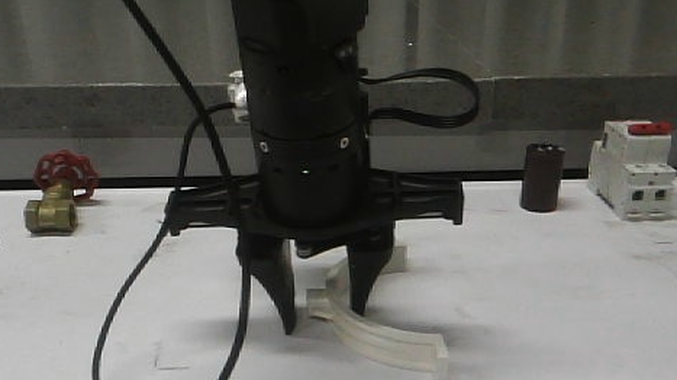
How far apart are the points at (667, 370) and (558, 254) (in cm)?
14.9
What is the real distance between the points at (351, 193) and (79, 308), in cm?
20.9
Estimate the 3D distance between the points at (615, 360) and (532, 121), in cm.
28.9
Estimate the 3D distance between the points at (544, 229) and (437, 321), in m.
0.175
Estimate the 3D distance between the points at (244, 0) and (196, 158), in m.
0.353
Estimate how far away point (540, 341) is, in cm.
42.4
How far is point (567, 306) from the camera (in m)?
0.459
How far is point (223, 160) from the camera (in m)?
0.660
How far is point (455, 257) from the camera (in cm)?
52.3
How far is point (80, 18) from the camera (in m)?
1.252
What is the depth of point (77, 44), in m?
1.264
